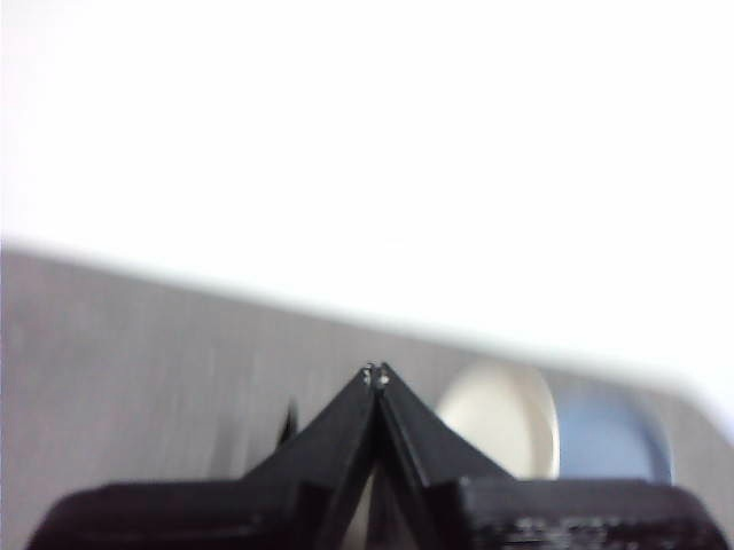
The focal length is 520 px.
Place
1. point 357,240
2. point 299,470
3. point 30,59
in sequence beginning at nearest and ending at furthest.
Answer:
point 299,470 < point 30,59 < point 357,240

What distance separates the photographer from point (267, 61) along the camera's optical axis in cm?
68.3

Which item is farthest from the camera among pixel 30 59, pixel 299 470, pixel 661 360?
pixel 661 360

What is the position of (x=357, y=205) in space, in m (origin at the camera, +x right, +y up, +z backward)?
(-0.029, 0.110, -0.818)

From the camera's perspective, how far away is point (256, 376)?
722mm

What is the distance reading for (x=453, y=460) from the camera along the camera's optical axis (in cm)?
8.4

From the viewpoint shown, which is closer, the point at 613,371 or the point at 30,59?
the point at 30,59

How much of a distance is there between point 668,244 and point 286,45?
690 millimetres

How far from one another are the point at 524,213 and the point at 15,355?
73.0cm

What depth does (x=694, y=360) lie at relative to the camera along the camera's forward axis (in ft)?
3.40

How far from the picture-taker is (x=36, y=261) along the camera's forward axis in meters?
0.79

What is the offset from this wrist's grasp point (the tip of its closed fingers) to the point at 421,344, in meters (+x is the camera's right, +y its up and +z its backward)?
(0.083, -0.098, -0.808)

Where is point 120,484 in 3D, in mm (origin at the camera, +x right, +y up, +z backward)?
(-28, -23, -58)

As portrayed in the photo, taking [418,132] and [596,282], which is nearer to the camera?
[418,132]

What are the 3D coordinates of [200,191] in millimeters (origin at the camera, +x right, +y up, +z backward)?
(-263, 126, -784)

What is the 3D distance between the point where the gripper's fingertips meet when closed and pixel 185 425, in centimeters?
54.8

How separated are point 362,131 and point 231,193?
221 mm

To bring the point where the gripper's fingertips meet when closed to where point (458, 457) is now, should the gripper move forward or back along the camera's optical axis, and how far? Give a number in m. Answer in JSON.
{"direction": "back", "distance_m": 0.048}

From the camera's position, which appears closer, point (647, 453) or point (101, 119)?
point (647, 453)

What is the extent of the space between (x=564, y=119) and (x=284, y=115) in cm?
40.0

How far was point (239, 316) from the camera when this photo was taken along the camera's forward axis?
2.716ft

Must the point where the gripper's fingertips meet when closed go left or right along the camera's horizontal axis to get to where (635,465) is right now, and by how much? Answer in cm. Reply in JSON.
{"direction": "right", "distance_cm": 30.0}

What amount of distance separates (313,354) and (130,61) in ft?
1.56

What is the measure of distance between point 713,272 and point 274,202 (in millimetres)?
769

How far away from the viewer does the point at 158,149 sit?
0.74 metres

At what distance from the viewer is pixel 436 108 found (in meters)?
0.73

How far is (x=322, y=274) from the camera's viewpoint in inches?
34.84
